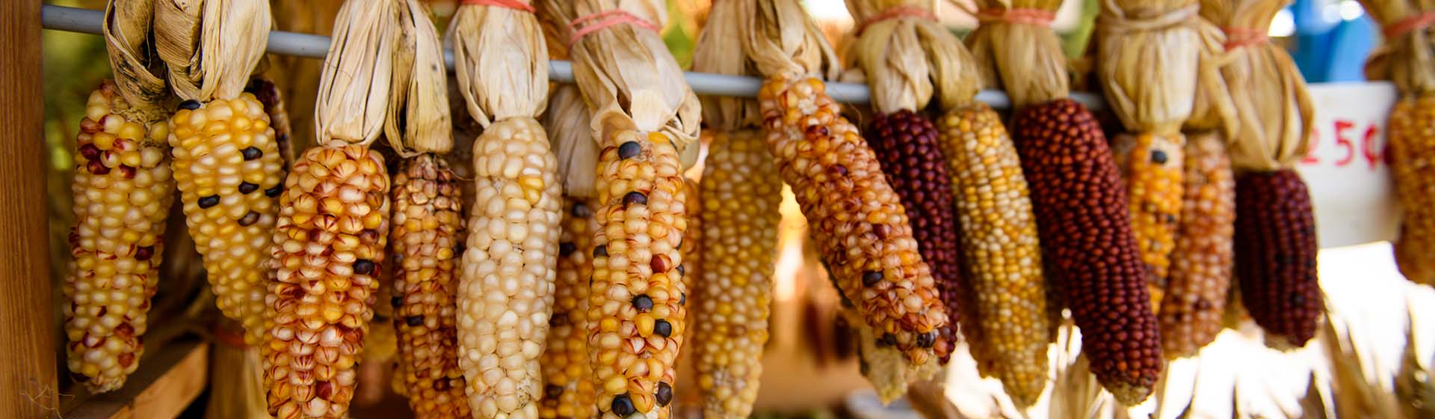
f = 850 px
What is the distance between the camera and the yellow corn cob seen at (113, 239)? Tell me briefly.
39 cm or so.

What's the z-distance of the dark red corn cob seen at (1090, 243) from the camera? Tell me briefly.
Depth: 49 cm.

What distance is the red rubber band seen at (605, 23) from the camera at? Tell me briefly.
About 44 cm.

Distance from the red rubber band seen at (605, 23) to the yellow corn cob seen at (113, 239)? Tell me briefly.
Best guess: 25 cm.

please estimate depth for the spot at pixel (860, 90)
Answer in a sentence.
That's 50 cm.

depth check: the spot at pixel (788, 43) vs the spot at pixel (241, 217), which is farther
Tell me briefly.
Probably the spot at pixel (788, 43).

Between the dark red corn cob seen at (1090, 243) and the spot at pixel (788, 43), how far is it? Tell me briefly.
Around 21 cm.

